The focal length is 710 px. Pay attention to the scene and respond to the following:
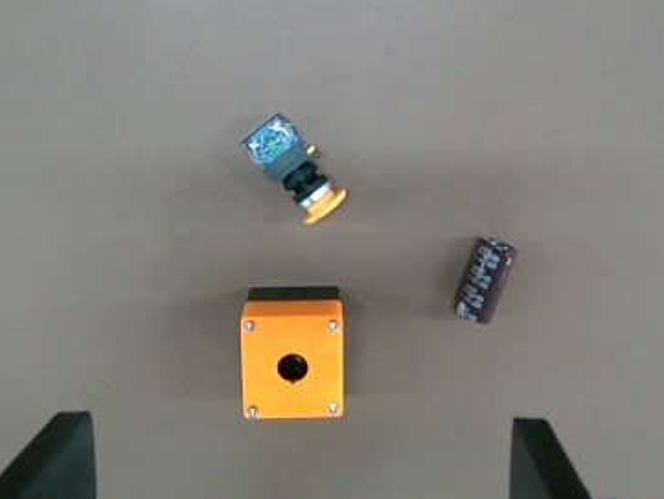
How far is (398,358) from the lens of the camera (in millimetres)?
586

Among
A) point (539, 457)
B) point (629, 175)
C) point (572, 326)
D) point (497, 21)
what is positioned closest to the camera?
point (539, 457)

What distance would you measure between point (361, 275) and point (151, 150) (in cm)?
18.7

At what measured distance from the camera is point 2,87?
518 millimetres

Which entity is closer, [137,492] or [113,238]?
[113,238]

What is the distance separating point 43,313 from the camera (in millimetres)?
569

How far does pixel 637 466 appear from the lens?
620 millimetres

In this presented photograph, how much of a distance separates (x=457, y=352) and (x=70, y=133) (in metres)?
0.346

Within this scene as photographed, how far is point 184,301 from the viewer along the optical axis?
0.568 m

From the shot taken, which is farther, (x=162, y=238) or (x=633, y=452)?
(x=633, y=452)

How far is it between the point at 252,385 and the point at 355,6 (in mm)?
284

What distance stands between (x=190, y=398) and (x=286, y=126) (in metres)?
0.238

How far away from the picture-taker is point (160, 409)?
59.5 centimetres

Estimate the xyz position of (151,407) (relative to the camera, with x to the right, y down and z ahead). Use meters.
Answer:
(-0.145, 0.126, 0.594)

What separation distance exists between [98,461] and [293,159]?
0.304 meters

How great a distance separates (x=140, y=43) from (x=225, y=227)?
0.493ft

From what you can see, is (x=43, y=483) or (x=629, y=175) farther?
(x=629, y=175)

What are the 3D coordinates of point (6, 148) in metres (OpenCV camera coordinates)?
(-0.242, -0.076, 0.531)

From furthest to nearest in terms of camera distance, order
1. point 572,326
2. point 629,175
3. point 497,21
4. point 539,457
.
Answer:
1. point 572,326
2. point 629,175
3. point 497,21
4. point 539,457

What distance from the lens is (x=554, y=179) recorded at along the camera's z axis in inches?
21.48

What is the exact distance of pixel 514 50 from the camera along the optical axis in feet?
1.694

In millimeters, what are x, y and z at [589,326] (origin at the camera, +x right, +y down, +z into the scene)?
(210, 62, 582)

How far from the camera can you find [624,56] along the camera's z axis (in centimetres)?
51.9
